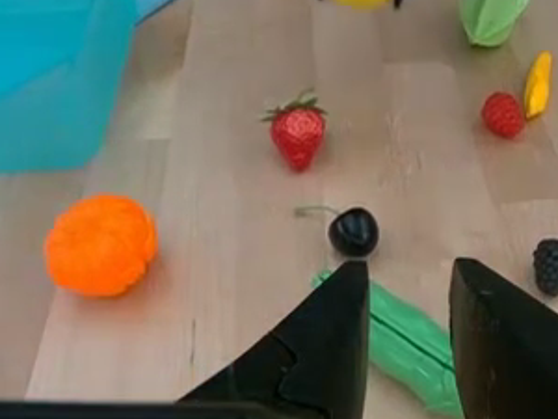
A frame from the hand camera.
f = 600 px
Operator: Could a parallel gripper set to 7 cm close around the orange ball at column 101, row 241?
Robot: Yep
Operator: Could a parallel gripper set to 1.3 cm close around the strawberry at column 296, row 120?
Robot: Nope
